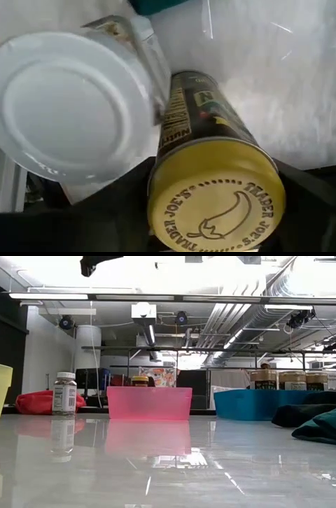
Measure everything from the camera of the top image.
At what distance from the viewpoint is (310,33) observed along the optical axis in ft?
0.487

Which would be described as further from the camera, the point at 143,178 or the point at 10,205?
the point at 10,205

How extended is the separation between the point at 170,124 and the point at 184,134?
16 millimetres

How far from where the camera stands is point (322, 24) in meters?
0.145

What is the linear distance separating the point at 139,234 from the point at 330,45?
17.2 centimetres

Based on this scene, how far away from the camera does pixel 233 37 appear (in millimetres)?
152

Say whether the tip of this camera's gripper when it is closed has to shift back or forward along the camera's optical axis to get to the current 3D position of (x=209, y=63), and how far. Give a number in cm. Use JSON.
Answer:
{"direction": "forward", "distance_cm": 5.4}

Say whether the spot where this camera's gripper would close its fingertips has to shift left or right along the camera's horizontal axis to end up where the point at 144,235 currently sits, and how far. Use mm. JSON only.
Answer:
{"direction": "left", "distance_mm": 30}

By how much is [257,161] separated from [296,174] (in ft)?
0.077

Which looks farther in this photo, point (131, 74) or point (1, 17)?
point (1, 17)

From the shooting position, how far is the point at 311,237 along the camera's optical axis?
65 mm

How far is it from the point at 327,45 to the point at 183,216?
0.159 m

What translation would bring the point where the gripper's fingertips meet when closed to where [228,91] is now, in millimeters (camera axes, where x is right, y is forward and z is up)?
(25, 63, 45)

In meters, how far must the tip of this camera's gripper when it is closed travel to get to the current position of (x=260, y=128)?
0.096

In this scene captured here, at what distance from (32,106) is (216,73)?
5.01 inches

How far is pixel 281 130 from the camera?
183 mm

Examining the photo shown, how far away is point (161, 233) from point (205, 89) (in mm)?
76

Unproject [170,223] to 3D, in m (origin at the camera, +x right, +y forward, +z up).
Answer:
(0.001, 0.073, -0.031)

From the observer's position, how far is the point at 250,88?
0.168m

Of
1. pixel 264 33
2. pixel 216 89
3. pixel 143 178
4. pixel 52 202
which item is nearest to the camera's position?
pixel 143 178

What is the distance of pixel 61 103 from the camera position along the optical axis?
0.065 m

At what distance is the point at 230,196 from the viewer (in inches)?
2.69

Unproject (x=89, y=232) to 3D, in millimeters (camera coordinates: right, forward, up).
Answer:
(-16, 50, -23)

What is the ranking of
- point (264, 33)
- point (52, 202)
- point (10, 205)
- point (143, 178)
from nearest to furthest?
1. point (143, 178)
2. point (264, 33)
3. point (10, 205)
4. point (52, 202)

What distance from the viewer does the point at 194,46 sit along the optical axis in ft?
0.514

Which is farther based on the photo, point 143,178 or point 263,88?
point 263,88

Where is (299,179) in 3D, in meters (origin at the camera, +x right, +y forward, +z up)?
(0.046, 0.074, -0.018)
